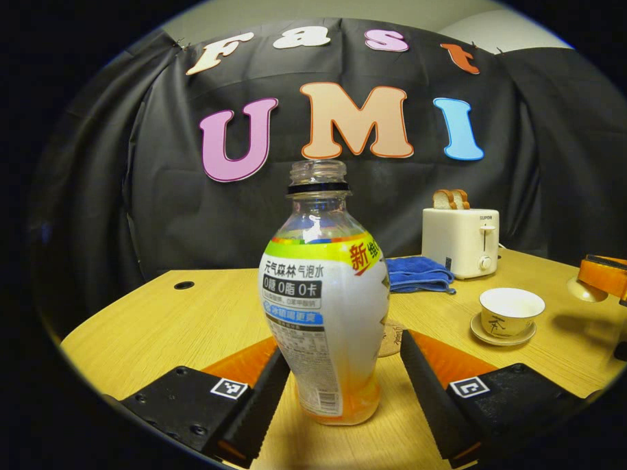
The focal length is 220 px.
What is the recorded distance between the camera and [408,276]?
41.0cm

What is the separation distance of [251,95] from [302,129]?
292 millimetres

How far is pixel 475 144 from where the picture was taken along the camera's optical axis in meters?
0.666

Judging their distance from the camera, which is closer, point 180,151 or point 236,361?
point 236,361

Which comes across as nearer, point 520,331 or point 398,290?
point 520,331

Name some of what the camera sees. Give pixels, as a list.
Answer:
- counter [136,337]
- open teacup [512,313]
- uncapped water bottle [324,303]

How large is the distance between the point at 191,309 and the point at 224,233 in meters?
0.394

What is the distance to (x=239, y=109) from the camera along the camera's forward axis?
679 millimetres

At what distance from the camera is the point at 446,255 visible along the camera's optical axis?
45.4cm

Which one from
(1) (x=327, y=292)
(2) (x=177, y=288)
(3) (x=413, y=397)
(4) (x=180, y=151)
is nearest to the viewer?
(1) (x=327, y=292)

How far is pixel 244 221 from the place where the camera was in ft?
2.362

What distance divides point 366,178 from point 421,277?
0.440 m

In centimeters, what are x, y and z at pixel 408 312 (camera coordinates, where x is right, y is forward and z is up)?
(14.8, 31.0, -14.4)

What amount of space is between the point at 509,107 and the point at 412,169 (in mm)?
751

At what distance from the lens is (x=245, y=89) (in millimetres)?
667

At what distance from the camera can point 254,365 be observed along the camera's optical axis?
96mm

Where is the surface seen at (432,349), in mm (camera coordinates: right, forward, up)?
(67, 99, -78)

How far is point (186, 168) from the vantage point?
68.4 centimetres
